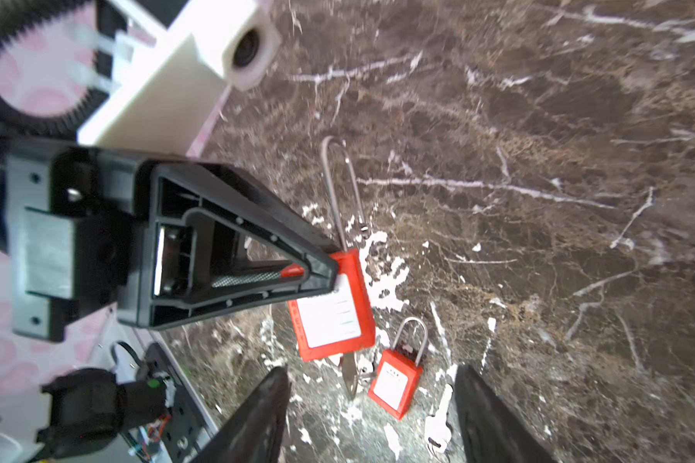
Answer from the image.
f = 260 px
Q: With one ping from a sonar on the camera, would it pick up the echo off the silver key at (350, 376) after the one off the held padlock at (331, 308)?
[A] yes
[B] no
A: A
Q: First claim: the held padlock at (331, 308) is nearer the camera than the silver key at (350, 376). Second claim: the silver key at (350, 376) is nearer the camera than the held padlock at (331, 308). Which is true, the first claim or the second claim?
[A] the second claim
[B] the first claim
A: B
